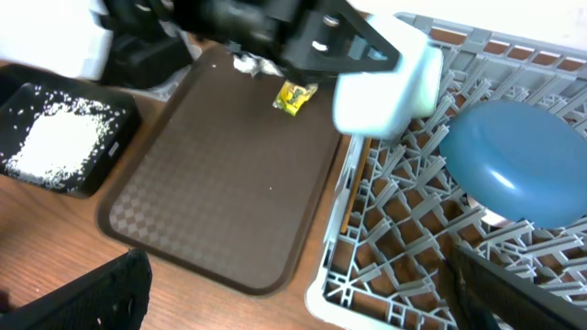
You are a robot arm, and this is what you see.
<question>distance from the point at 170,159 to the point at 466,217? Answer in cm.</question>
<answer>It comes to 44.4 cm.</answer>
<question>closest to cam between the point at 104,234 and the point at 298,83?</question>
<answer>That would be the point at 298,83.</answer>
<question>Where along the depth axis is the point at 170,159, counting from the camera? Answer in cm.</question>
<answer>That's 47.5 cm.</answer>
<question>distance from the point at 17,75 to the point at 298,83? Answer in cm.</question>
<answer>Around 57.1 cm.</answer>
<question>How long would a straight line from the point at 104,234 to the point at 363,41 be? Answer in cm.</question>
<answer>About 41.7 cm apart.</answer>
